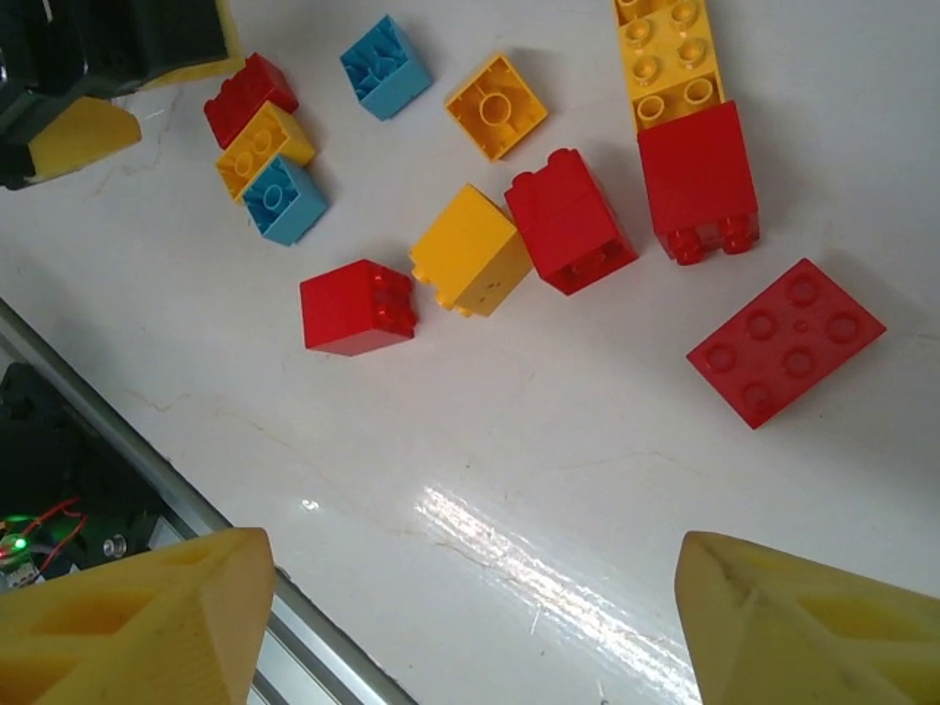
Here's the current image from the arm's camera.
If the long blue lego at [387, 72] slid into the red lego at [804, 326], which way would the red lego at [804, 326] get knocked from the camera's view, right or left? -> right
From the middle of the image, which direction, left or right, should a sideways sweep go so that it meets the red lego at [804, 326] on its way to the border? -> right
